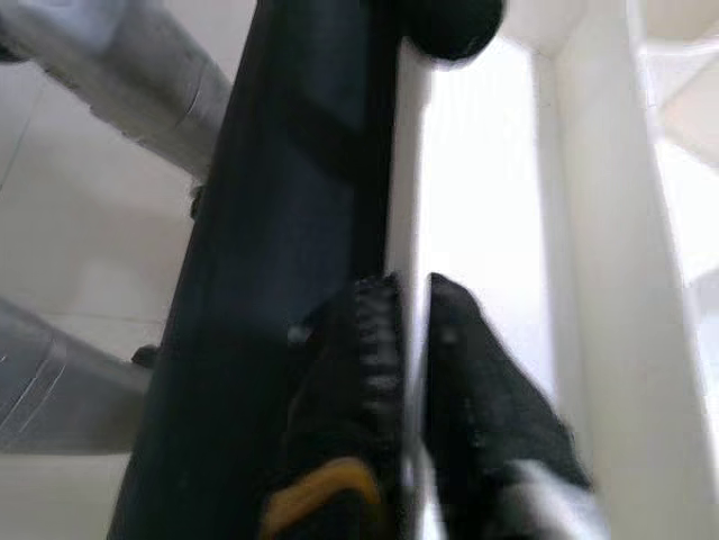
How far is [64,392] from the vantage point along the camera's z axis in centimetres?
30.9

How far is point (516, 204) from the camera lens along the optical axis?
164 millimetres

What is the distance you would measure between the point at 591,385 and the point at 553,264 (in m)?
0.042

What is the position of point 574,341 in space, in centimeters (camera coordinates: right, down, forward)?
(7.3, 2.6, 15.3)

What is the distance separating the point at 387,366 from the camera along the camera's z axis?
0.216ft

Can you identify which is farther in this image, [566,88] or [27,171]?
[27,171]

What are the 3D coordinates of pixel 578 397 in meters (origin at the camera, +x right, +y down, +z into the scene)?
(0.072, 0.044, 0.148)

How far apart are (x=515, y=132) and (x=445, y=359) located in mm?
132

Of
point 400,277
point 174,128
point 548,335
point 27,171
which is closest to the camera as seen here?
point 400,277

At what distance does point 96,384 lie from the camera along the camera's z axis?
333 mm

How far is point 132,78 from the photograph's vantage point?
11.77 inches

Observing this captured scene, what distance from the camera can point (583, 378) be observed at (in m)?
0.151

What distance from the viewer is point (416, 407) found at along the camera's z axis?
75mm

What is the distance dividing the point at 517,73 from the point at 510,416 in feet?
0.541

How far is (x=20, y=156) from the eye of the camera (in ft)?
2.682

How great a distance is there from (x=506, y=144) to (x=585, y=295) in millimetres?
63

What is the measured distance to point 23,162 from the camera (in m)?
0.816

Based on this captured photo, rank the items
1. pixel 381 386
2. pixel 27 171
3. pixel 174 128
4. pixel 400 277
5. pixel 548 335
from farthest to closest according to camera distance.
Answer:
pixel 27 171 → pixel 174 128 → pixel 548 335 → pixel 400 277 → pixel 381 386

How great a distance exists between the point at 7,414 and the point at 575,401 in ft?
1.041

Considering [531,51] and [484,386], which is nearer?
[484,386]

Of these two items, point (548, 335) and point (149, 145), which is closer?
point (548, 335)

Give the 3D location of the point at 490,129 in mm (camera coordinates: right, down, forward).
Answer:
(50, -51, 172)
